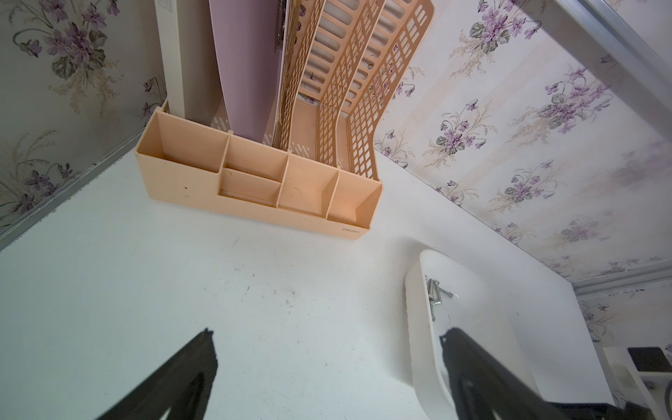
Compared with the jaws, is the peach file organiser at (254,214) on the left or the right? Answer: Left, as far as I can tell.
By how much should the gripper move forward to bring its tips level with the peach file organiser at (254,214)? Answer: Still 254 mm.
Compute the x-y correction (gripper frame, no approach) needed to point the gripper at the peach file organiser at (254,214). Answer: You'd move 118 mm to the left and 84 mm down.
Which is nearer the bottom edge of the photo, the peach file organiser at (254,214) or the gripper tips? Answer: The gripper tips are nearer the bottom of the photo than the peach file organiser at (254,214).
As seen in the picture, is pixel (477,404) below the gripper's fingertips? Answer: Yes.
